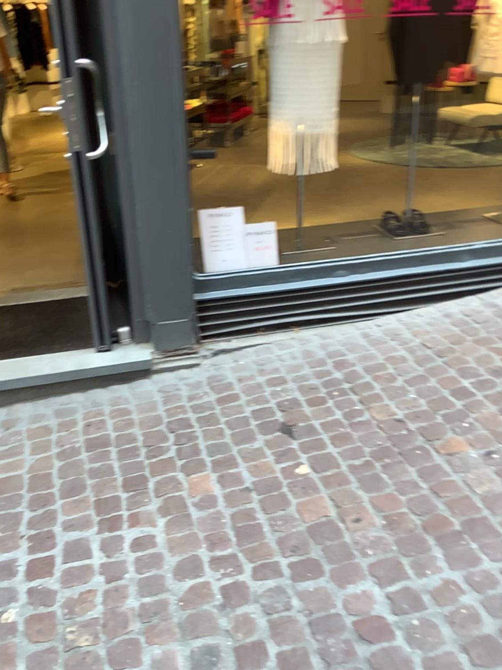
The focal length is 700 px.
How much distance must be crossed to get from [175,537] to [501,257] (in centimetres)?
243

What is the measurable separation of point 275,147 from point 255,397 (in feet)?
4.19

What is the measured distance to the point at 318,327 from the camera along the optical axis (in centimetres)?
349

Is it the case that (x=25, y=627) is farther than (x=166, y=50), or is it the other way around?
(x=166, y=50)

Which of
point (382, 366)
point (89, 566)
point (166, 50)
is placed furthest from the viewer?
point (382, 366)

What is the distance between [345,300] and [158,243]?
102 centimetres

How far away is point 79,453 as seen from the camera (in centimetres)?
270

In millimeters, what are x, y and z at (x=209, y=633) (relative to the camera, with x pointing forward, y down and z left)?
(1893, 809, 114)

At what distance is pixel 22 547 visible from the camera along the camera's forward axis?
88.5 inches

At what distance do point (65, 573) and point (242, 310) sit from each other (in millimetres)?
1634

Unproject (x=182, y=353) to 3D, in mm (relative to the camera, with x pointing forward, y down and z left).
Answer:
(3296, 89, 321)

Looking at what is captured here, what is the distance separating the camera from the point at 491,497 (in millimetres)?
2260

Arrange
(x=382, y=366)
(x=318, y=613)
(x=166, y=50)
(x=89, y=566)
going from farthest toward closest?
1. (x=382, y=366)
2. (x=166, y=50)
3. (x=89, y=566)
4. (x=318, y=613)

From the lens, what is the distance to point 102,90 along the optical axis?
285cm

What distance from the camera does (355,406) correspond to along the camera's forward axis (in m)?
2.82

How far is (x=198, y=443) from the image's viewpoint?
2695mm

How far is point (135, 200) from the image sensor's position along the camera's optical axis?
9.77ft

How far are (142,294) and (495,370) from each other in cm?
155

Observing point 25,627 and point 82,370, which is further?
point 82,370

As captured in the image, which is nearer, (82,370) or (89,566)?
(89,566)

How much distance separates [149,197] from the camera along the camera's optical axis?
2.98 metres

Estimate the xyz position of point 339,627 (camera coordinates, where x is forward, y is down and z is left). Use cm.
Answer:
(187, 78, -23)

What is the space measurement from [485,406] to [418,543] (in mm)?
785
